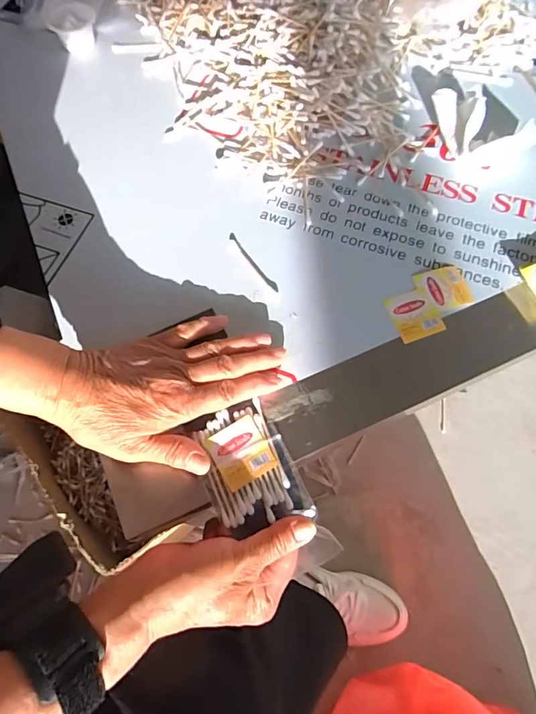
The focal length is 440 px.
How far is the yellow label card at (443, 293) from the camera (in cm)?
38.7
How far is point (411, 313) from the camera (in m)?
0.374
